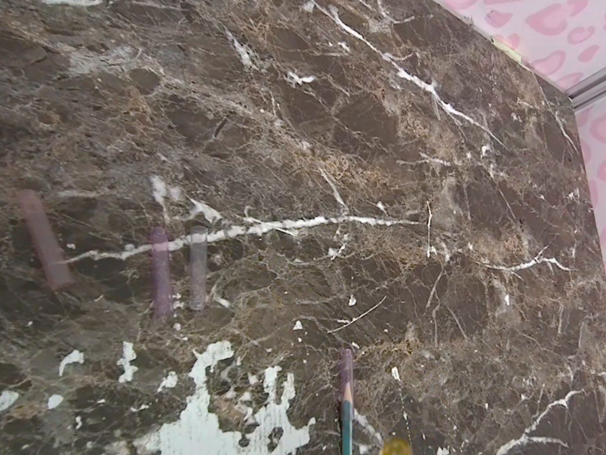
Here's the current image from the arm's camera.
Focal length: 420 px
how far away is the spot at pixel (529, 166) from the camera in this shot
Reply in plain English.
Answer:
54.3 centimetres from the camera.
If I drew a straight line from the spot at pixel (571, 362) to the spot at pixel (289, 7), how long would it be? Reply in plain English.
Answer:
I get 49.2 centimetres.
From the camera, how far is the spot at pixel (335, 242)? Reply in plain English.
Answer:
About 34.0 centimetres from the camera.
